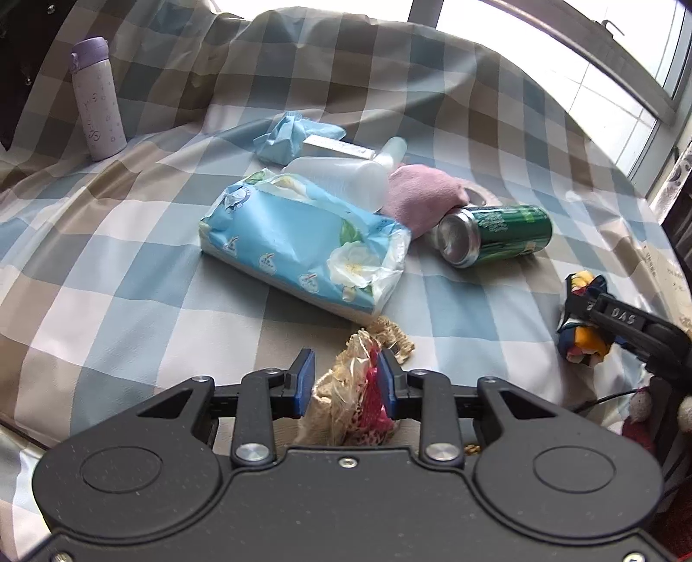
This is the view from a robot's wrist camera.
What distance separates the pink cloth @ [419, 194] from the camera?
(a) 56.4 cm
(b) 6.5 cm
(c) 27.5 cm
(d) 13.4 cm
(c)
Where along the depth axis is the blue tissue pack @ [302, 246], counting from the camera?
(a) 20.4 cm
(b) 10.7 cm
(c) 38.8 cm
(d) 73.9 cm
(a)
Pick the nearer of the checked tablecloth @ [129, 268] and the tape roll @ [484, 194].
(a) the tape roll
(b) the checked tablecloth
(b)
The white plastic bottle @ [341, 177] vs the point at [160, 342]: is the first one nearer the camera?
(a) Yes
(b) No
(b)
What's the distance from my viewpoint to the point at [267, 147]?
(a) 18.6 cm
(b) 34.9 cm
(b)
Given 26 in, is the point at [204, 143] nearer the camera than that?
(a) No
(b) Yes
(b)
